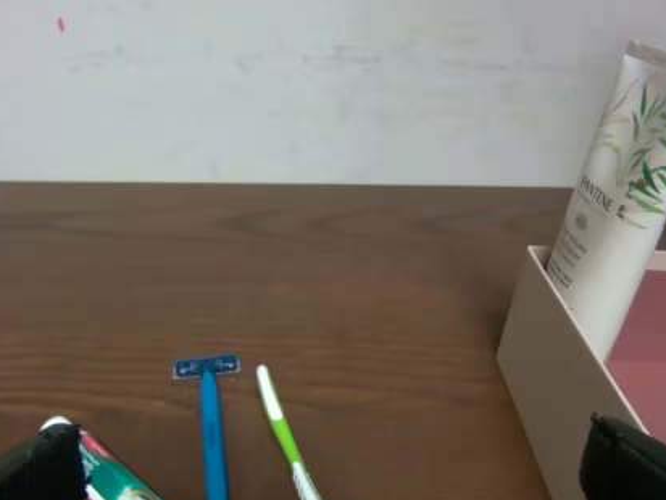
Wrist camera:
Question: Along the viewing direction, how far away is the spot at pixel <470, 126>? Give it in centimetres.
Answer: Roughly 60.5 centimetres.

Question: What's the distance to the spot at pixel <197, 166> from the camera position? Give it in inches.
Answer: Roughly 23.5 inches.

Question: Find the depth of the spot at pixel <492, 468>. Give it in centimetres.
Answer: Roughly 29.2 centimetres.

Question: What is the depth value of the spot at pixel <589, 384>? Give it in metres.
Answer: Roughly 0.252 metres.

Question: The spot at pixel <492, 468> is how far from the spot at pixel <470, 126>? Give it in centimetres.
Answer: Roughly 41.4 centimetres.

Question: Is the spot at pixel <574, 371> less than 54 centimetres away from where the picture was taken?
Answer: Yes.

